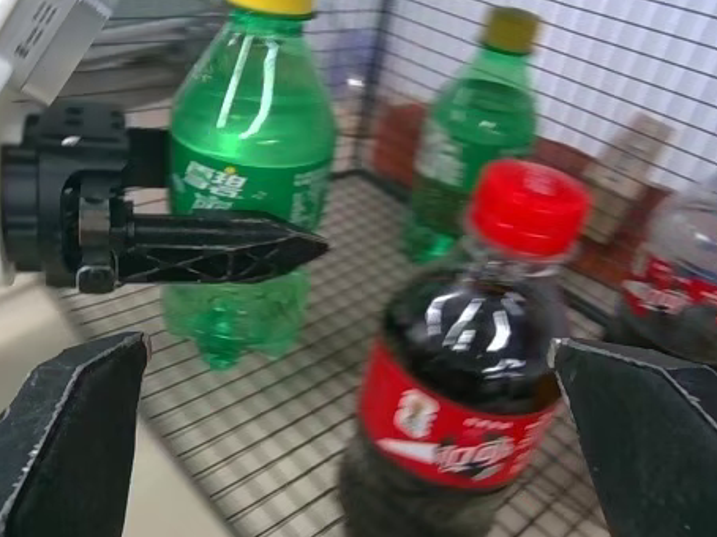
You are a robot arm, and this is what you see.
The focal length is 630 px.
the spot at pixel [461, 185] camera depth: 36 cm
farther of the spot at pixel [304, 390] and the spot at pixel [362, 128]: The spot at pixel [362, 128]
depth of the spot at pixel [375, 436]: 20 cm
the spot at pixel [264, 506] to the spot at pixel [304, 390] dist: 7 cm
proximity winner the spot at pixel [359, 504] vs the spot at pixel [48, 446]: The spot at pixel [48, 446]
